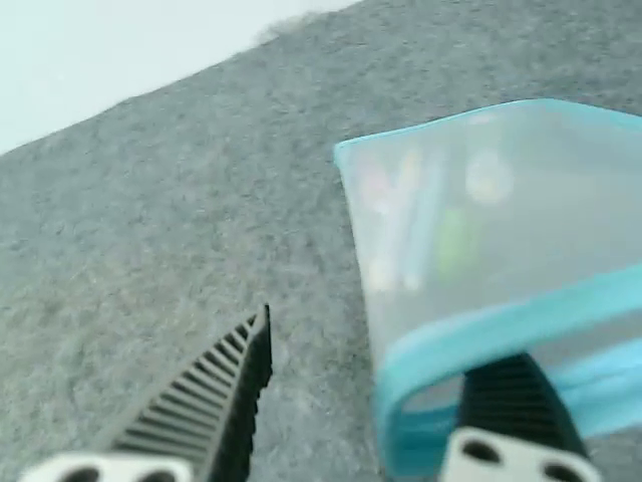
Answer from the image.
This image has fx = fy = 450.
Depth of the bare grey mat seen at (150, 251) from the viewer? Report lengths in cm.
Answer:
About 28.5 centimeters from the camera.
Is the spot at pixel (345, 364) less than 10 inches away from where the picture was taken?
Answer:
yes
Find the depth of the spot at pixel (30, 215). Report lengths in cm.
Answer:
33.4 centimeters or so.
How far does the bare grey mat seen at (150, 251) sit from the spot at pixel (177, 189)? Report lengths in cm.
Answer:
Best guess: 4.7 centimeters.
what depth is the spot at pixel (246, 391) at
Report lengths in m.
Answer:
0.099 meters.
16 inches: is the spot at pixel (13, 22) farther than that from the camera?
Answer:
no
